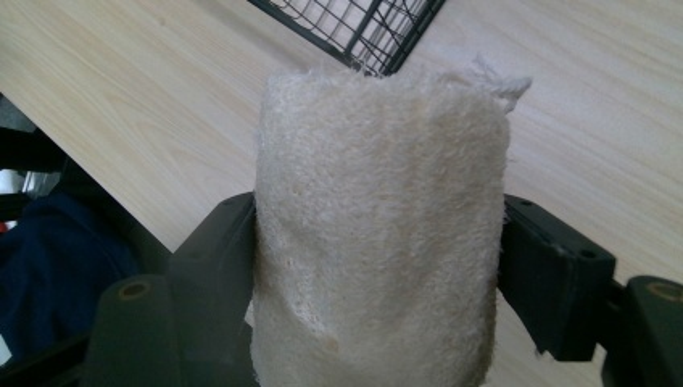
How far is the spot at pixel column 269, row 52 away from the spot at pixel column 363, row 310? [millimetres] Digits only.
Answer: 210
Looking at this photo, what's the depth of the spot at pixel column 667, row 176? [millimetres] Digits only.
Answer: 170
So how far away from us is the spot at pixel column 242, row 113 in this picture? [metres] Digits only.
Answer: 0.249
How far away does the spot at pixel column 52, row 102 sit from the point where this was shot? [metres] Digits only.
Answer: 0.320
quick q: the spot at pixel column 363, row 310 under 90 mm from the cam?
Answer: yep
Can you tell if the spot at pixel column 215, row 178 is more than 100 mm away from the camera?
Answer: yep
